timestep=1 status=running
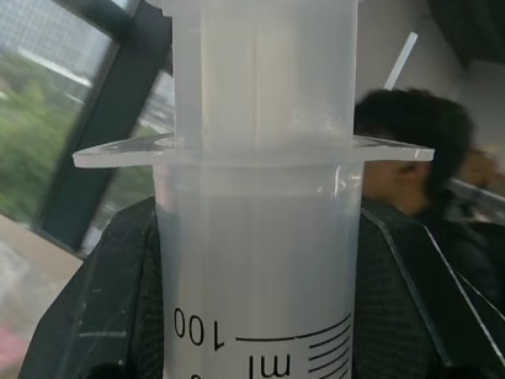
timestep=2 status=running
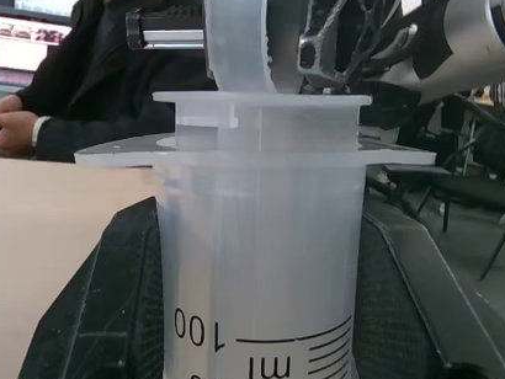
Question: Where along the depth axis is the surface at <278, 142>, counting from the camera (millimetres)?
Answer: ~76 mm

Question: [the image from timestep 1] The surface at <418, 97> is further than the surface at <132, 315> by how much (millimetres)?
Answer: ~857 mm

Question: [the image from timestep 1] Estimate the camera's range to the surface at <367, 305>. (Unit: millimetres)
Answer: ~82 mm

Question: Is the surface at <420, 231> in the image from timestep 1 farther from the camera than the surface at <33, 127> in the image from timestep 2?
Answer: no

